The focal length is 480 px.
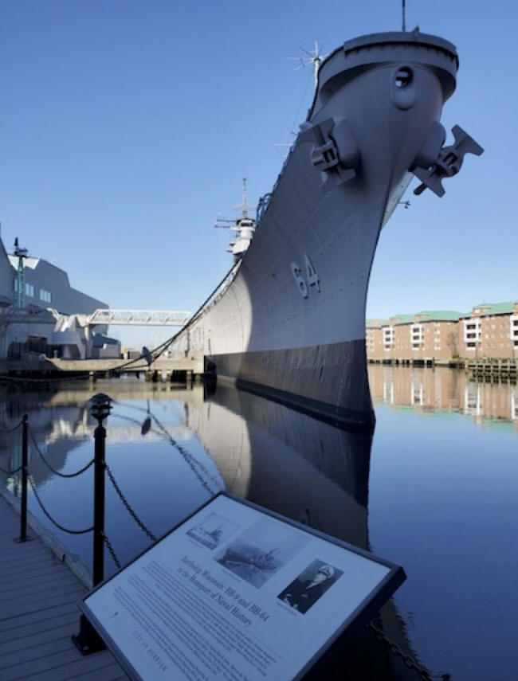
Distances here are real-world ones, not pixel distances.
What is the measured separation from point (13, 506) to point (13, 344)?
147 ft

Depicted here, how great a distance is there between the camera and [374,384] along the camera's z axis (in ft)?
137

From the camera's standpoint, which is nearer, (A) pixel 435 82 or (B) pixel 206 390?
(A) pixel 435 82

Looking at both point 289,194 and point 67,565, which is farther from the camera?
point 289,194

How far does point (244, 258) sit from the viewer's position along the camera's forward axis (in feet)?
85.3

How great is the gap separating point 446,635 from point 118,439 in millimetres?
11789

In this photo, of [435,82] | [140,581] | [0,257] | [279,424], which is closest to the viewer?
[140,581]

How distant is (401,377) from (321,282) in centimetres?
3835

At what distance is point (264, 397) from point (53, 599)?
68.2ft

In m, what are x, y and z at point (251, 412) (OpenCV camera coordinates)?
(-0.29, 2.80, 18.66)

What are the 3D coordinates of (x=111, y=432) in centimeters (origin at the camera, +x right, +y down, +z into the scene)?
(-469, 293, 1531)

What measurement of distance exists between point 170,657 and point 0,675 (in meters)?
1.38

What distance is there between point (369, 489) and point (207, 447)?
5137 millimetres

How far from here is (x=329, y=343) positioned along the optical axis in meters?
15.9

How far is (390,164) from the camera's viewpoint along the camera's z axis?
41.2 feet

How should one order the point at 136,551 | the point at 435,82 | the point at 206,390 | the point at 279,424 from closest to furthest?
the point at 136,551, the point at 435,82, the point at 279,424, the point at 206,390

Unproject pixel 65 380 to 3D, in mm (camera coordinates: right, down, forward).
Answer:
(-16276, 3356, 40656)

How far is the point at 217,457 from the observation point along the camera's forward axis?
1112cm

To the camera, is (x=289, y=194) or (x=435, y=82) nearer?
(x=435, y=82)

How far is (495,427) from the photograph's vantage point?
16078 mm

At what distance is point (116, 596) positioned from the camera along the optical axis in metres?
2.67

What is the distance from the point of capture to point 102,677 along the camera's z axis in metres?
2.78

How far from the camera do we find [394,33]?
11.4 m
